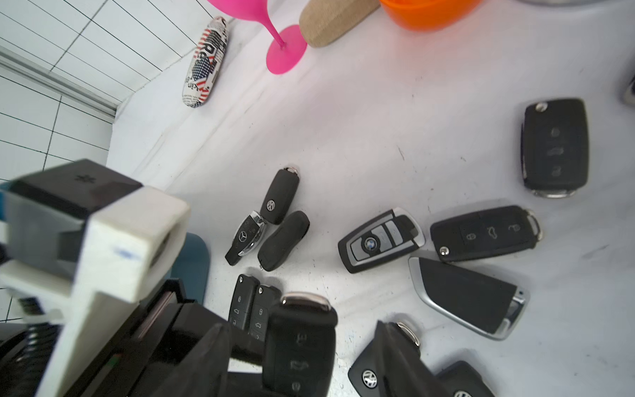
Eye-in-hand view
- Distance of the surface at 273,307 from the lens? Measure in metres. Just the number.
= 0.108
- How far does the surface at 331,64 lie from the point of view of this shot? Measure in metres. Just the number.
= 0.319
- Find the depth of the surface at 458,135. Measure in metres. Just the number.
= 0.231
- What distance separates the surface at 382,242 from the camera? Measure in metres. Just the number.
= 0.221
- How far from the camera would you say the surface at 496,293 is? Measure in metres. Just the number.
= 0.181
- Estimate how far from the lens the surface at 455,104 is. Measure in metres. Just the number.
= 0.238
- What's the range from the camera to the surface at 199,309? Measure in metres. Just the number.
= 0.137
